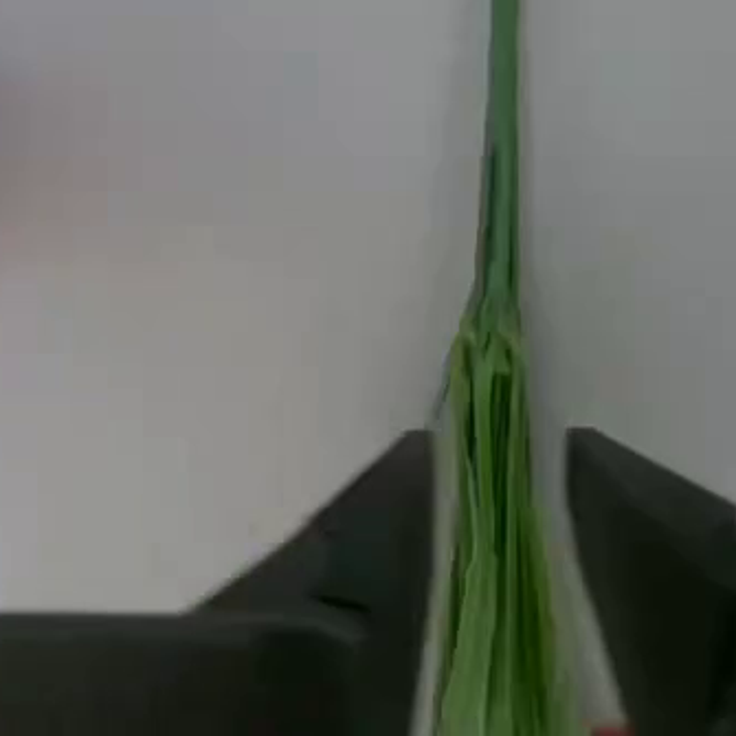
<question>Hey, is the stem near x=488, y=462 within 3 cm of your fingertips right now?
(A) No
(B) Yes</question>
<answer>(A)</answer>
